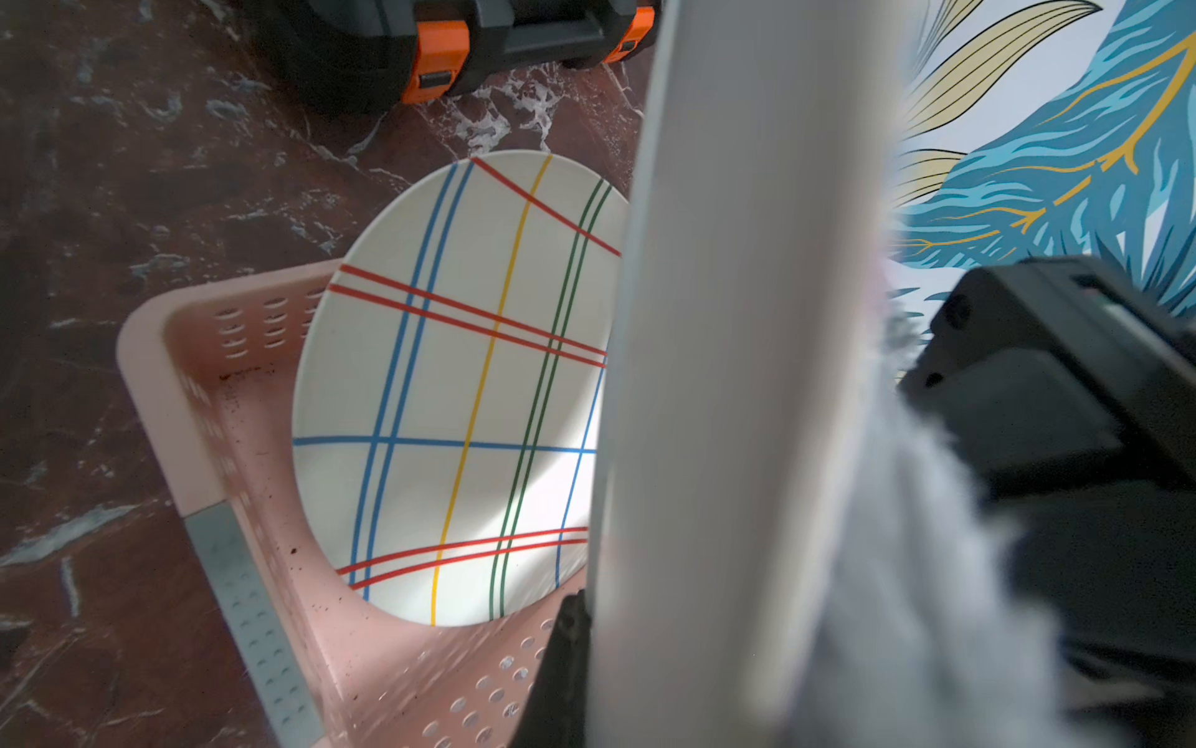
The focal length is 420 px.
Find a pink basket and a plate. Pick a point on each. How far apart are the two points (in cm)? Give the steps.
Pink basket: pixel (405, 684), depth ≈ 22.3 cm
Plate: pixel (455, 359), depth ≈ 20.9 cm
Gap across the image ≈ 16.4 cm
Depth gap = 22.3 − 20.9 = 1.4 cm
Total distance = √(gap across the image² + depth gap²) = √(16.4² + 1.4²) = 16.5 cm
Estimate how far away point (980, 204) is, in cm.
60.0
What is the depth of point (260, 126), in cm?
23.3
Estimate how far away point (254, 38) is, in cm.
23.9
